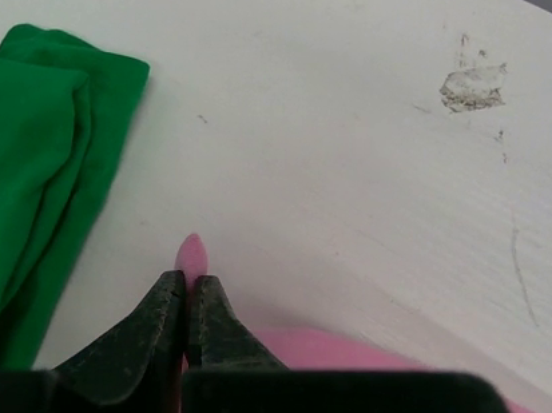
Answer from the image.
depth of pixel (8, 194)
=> about 0.204 m
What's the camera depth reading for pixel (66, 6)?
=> about 0.274 m
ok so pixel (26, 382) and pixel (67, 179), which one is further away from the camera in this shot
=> pixel (67, 179)
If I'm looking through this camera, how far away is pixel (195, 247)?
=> about 0.230 m
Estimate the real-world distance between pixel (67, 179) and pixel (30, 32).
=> about 0.091 m
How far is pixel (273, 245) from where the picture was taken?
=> about 0.233 m
